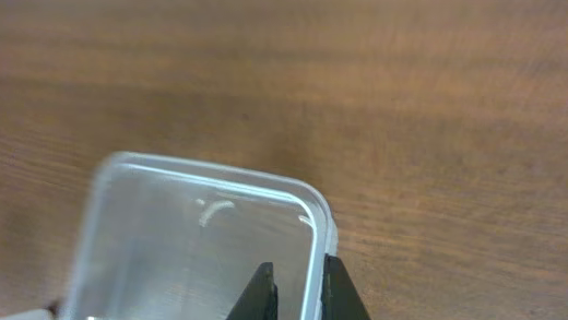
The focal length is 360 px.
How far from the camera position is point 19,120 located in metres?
0.368

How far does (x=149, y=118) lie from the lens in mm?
317

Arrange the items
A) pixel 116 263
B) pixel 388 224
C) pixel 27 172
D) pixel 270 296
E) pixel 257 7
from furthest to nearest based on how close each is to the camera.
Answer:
pixel 27 172
pixel 257 7
pixel 388 224
pixel 116 263
pixel 270 296

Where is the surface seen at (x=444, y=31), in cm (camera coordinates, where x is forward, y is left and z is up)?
(25.2, -11.5, 9.3)

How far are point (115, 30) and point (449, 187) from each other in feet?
1.099

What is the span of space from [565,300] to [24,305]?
0.421m

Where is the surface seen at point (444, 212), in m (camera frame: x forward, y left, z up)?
(0.233, -0.105, -0.034)

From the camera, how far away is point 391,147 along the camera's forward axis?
0.250 m

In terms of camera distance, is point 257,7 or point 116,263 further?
point 257,7

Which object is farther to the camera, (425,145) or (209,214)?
(209,214)

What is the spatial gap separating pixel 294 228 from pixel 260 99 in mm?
106

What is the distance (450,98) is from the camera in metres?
0.243

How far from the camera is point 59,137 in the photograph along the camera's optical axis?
0.346m

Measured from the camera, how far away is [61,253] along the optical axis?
0.322m

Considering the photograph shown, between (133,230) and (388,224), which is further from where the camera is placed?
(388,224)

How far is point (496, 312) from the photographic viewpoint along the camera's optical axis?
0.706ft

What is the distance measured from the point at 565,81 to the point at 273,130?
198mm

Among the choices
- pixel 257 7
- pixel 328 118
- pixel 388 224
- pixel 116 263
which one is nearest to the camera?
pixel 116 263

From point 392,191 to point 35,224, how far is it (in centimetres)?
32.9

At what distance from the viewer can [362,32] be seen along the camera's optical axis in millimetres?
270

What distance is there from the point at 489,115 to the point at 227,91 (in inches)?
7.75

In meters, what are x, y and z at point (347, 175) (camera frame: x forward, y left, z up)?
(0.256, -0.046, -0.011)

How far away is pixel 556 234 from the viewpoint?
0.698 feet
